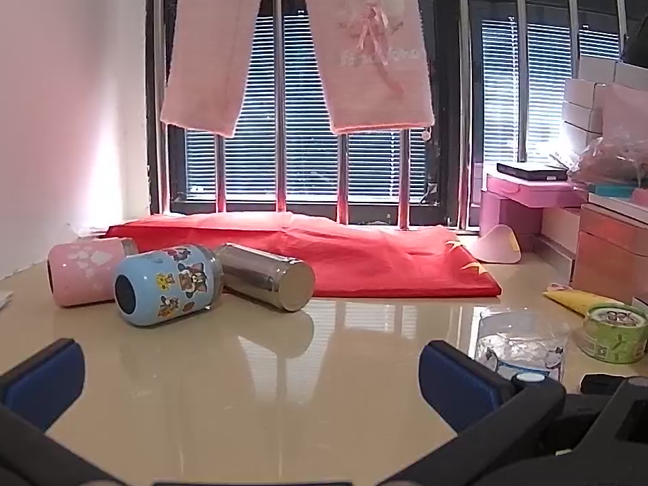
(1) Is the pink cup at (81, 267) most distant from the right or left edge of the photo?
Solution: right
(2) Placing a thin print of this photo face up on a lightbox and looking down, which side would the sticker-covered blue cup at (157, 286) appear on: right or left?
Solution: left
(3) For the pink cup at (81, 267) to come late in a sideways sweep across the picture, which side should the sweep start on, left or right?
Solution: right
